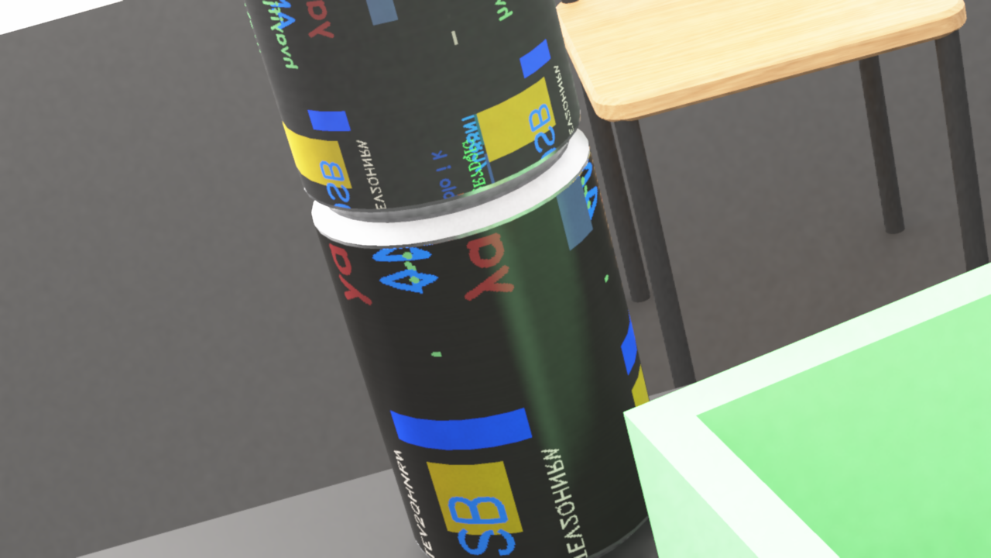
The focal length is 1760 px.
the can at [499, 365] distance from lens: 44.1 cm
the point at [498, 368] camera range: 44.1 cm
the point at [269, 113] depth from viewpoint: 364.8 cm
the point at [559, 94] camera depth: 43.3 cm
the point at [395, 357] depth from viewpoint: 44.8 cm
